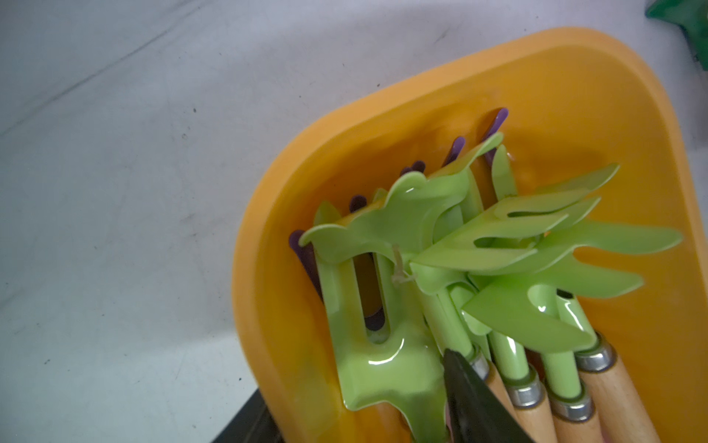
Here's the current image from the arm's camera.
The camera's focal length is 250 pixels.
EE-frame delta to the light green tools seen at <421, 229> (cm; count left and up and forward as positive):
-2.3, 4.1, 2.3
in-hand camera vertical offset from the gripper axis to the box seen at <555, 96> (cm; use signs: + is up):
8.5
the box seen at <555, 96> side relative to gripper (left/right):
right
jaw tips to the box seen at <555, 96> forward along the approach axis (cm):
4.2
